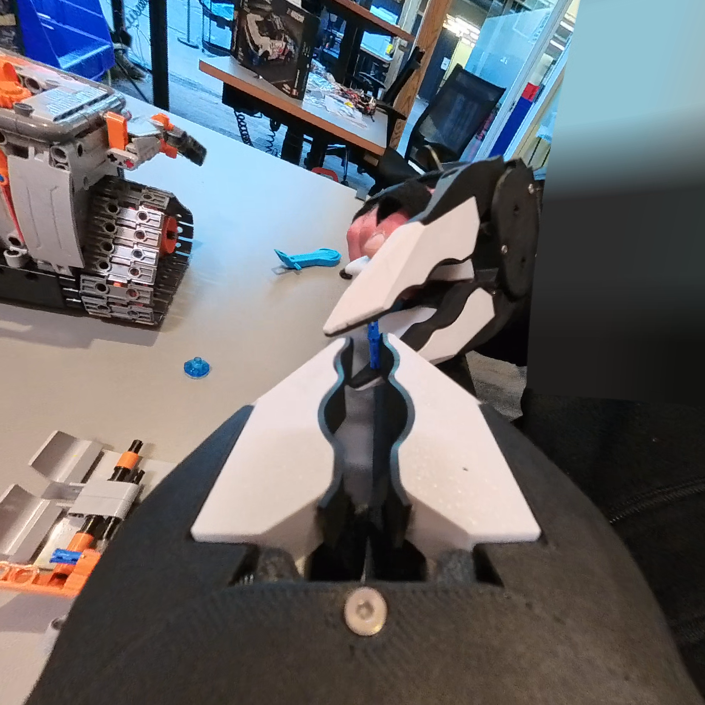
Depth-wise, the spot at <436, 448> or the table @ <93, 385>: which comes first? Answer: The spot at <436, 448>
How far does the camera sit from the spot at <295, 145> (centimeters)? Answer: 155 centimeters
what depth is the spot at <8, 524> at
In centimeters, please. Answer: 14 centimeters
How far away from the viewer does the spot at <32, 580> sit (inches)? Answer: 5 inches
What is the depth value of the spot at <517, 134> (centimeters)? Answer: 409 centimeters
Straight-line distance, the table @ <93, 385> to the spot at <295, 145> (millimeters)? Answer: 1623 millimeters
